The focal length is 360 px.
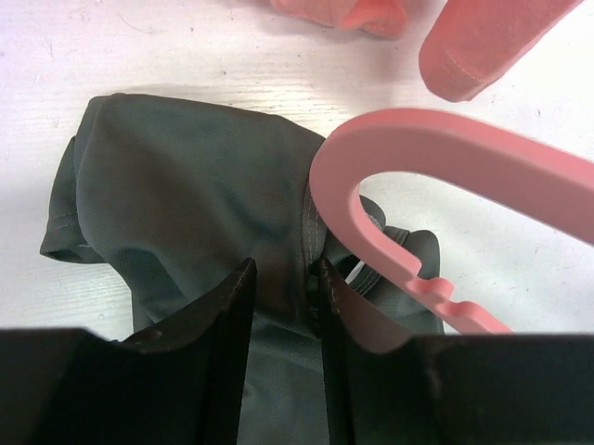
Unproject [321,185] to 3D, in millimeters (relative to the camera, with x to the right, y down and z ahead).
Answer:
(6, -13, 122)

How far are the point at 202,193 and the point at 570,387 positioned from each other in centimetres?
15.4

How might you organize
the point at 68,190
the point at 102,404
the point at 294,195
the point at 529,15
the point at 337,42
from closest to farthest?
the point at 102,404
the point at 529,15
the point at 294,195
the point at 68,190
the point at 337,42

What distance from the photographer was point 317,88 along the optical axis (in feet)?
0.721

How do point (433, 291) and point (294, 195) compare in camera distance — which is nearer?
point (433, 291)

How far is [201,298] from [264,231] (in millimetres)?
62

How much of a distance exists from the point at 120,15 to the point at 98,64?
0.028 metres

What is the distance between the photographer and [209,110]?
0.173 meters

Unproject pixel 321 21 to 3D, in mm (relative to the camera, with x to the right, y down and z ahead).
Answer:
(10, -110, 194)

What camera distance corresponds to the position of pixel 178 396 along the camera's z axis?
6.0 centimetres

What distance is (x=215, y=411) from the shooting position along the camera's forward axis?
8.4 cm

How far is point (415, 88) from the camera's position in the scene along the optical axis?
0.233m

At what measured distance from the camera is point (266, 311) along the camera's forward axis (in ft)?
0.538

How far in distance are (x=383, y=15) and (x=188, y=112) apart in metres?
0.123

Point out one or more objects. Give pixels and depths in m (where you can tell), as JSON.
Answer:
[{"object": "salmon-pink hanger", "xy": [465, 153]}, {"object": "salmon-pink garment", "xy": [345, 13]}, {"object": "dark grey t-shirt", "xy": [176, 185], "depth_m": 0.167}]

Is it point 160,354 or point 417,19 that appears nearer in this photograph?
point 160,354

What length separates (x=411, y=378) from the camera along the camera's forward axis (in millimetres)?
33

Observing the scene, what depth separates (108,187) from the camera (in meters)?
0.167
